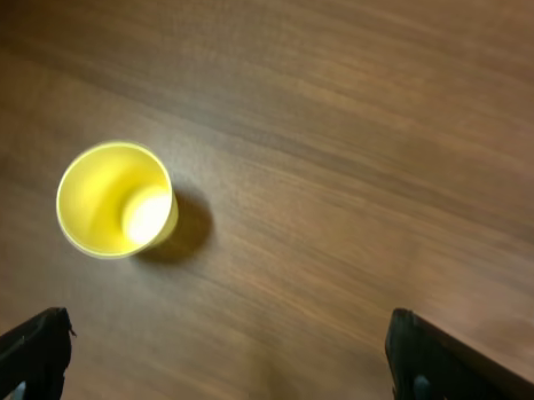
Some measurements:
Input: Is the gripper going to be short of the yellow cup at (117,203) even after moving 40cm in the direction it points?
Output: No.
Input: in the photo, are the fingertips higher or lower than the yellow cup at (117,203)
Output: Lower.
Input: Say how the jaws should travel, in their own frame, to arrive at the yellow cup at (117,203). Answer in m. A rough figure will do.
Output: left 0.10; down 0.08; forward 0.21
